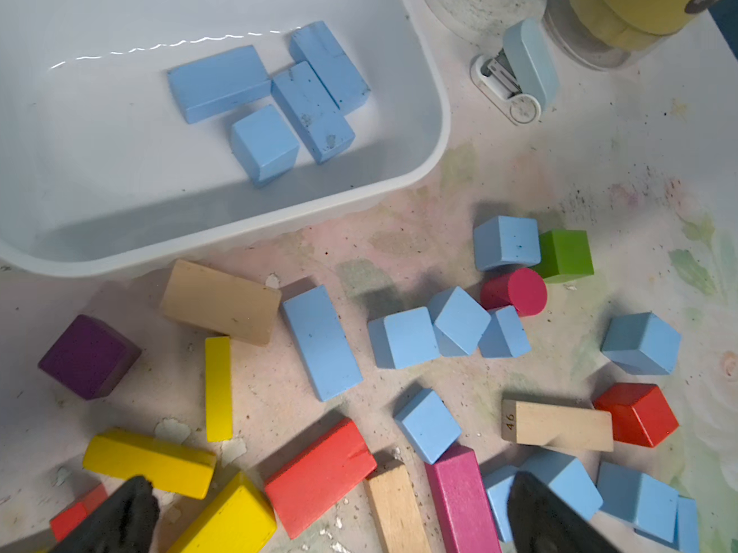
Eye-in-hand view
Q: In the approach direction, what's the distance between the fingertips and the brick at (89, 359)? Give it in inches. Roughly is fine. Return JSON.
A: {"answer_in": 3}
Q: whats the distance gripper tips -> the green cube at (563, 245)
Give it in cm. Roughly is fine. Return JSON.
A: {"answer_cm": 24}
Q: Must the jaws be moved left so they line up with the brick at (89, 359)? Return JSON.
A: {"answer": true}
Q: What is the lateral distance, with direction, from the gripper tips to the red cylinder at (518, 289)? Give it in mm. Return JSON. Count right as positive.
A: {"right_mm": 124}
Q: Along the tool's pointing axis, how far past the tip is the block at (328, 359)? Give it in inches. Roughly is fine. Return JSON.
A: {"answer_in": 4}
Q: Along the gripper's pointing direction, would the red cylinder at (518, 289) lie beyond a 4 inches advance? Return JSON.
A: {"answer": true}
